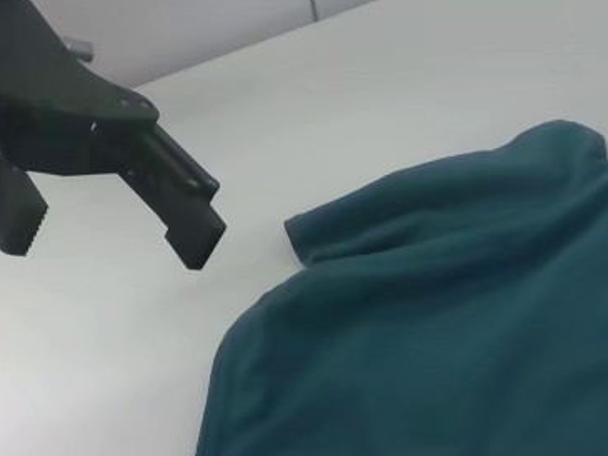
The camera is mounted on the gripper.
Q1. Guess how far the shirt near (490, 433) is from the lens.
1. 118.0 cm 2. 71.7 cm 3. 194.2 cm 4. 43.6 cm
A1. 4

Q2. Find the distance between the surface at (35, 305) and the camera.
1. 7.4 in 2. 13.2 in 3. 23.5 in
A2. 3

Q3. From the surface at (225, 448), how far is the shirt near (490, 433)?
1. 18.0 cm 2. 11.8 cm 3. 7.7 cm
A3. 2

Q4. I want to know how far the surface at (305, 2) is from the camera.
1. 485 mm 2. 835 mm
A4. 2

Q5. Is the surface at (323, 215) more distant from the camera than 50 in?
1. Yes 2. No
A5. 2

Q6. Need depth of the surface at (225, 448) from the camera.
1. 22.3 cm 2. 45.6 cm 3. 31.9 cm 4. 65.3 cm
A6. 2

